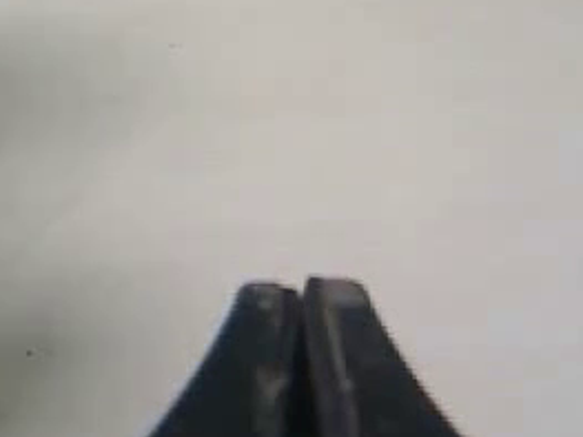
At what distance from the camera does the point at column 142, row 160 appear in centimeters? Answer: 42.2
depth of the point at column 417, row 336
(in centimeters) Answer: 35.5
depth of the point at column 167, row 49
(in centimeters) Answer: 47.9
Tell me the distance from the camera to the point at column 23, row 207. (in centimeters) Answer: 40.4
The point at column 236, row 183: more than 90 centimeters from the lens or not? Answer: no
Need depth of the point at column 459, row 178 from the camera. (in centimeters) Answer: 41.1
